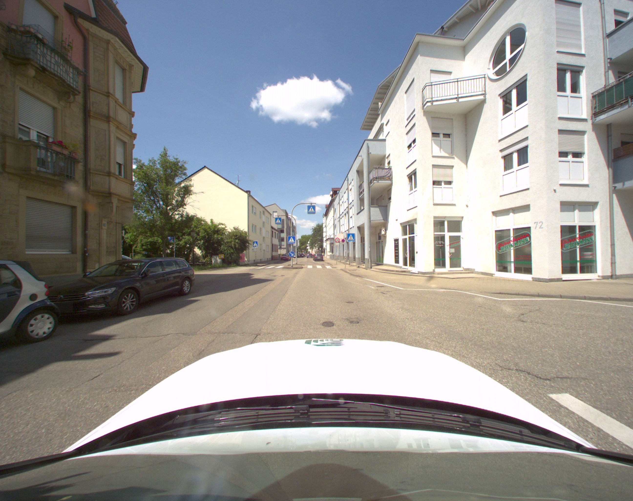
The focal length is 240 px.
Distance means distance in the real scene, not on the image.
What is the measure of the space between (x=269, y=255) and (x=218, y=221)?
16.8 meters

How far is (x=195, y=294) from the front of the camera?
9421 millimetres

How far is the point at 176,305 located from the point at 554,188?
593 inches

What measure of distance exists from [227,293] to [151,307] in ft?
9.01

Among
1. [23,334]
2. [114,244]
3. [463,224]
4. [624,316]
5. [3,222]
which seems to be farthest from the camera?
[463,224]

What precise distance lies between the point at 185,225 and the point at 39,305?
70.9 feet

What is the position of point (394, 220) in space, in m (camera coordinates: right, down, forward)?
(5.59, -2.14, 17.93)

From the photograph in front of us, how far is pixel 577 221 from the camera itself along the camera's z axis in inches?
399

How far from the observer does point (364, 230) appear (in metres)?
23.8

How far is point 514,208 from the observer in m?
11.3

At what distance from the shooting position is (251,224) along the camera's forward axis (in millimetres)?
34214

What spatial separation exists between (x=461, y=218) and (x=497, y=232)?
2968 millimetres

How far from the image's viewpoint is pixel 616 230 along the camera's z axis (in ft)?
33.8

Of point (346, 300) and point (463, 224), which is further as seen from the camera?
point (463, 224)

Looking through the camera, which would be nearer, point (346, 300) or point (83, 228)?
point (346, 300)

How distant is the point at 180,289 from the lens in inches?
338

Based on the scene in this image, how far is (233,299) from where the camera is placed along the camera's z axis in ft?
26.6

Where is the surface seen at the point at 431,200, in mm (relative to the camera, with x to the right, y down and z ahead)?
(6374, -2788, 13692)

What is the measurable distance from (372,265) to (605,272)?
1326 cm

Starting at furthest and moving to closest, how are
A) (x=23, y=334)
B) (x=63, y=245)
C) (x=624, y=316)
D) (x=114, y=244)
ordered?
(x=114, y=244) → (x=63, y=245) → (x=624, y=316) → (x=23, y=334)

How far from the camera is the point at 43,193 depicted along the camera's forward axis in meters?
8.02

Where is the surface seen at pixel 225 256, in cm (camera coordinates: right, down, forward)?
(-1132, 88, 2803)

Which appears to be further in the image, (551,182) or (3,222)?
(551,182)
